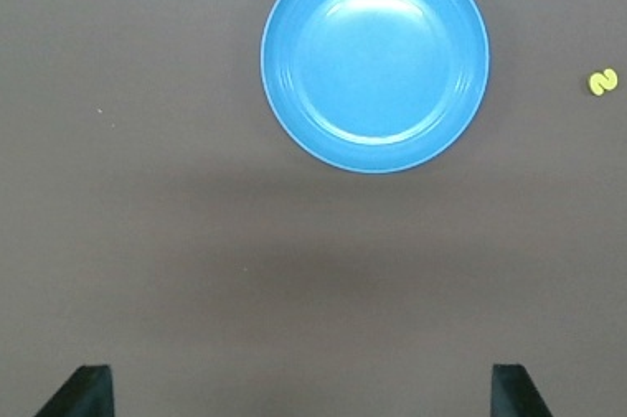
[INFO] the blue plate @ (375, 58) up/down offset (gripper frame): Up by 9.7 centimetres
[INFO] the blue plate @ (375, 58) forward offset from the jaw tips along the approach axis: 41.5 centimetres
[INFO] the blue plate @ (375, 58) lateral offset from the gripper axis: Right by 3.6 centimetres
